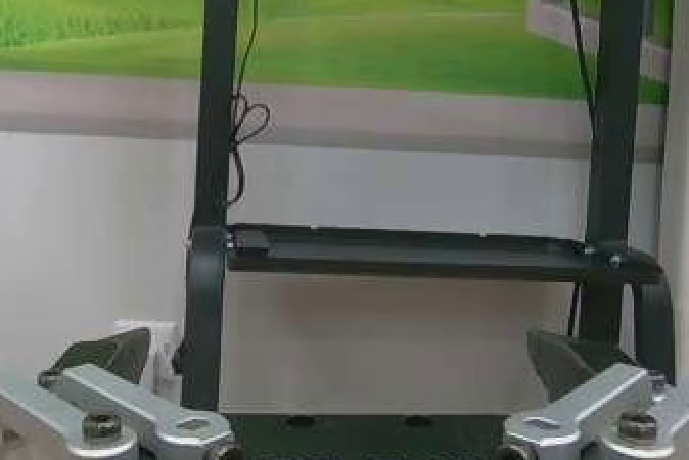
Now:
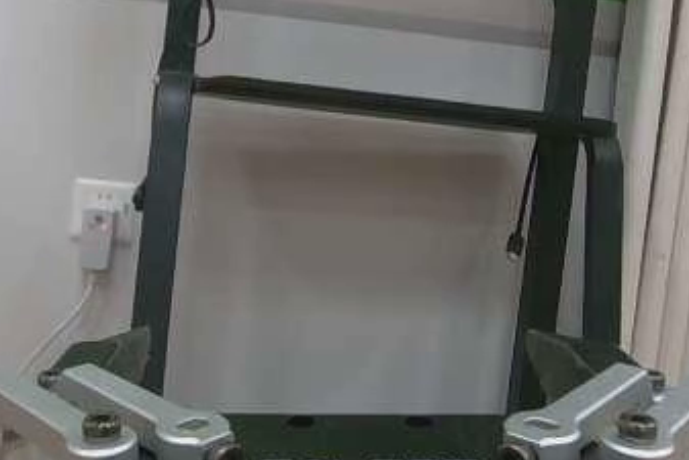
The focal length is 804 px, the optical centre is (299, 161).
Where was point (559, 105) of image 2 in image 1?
[601, 229]
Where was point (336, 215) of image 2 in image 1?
[378, 341]
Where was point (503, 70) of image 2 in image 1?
[543, 183]
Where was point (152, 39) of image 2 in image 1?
[184, 183]
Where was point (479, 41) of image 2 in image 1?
[516, 157]
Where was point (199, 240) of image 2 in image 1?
[241, 374]
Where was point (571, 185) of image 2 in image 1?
[619, 310]
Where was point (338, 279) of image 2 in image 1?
[384, 405]
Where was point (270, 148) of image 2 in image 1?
[308, 278]
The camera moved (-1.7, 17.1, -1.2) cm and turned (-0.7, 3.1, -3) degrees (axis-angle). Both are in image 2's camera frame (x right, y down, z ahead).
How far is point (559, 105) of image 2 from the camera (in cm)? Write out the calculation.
Match in image 1: (601, 229)
Lens distortion: small
With the camera's turn undone = (601, 229) rotated by (0.7, -3.1, 3) degrees = (548, 232)
Shift in y = 232 − 105 = 127 px
Pixels from centre = 232 − 161 = 71 px
Depth = (focal length × move down − pixels from centre × move ahead) / shift = (804 × 17.1 − 71 × (-1.2)) / 127 = (13748.4 − (-85.2)) / 127 = 13833.6 / 127 = 108.9 cm
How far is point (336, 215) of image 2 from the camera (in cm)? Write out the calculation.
Match in image 1: (378, 341)
Lens distortion: small
With the camera's turn undone = (378, 341) rotated by (0.7, -3.1, 3) degrees = (325, 333)
Shift in y = 333 − 215 = 118 px
Pixels from centre = 333 − 161 = 172 px
Depth = (focal length × move down − pixels from centre × move ahead) / shift = (804 × 17.1 − 172 × (-1.2)) / 118 = (13748.4 − (-206.4)) / 118 = 13954.8 / 118 = 118.3 cm
